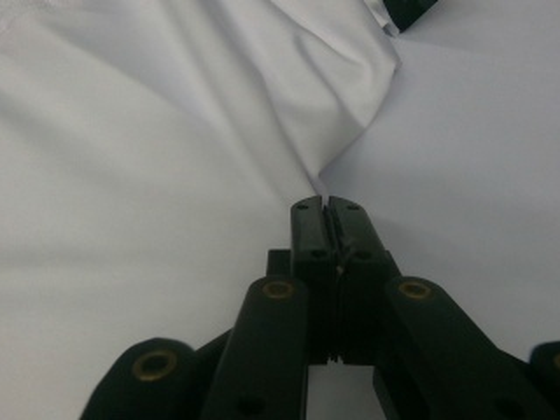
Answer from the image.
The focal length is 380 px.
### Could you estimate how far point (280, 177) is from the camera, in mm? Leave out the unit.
130

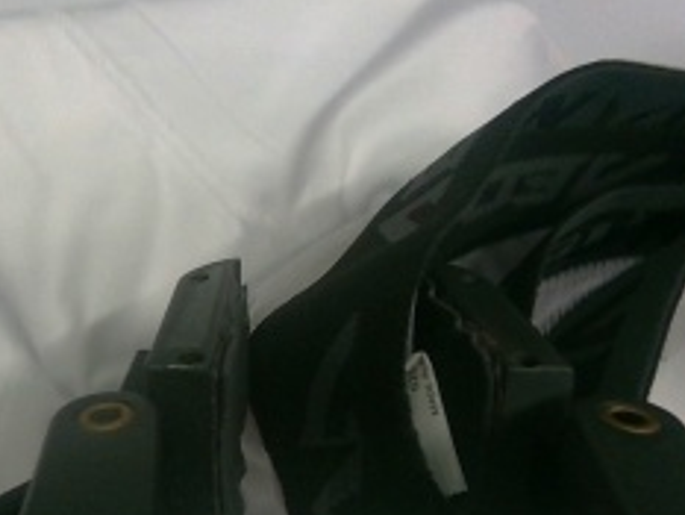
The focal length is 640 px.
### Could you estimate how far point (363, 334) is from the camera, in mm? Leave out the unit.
89

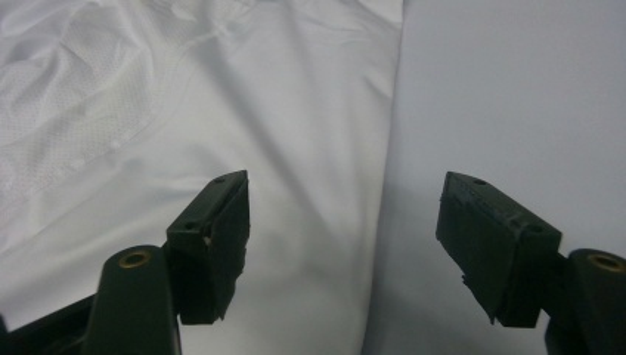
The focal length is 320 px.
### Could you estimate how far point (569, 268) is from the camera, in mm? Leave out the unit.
64

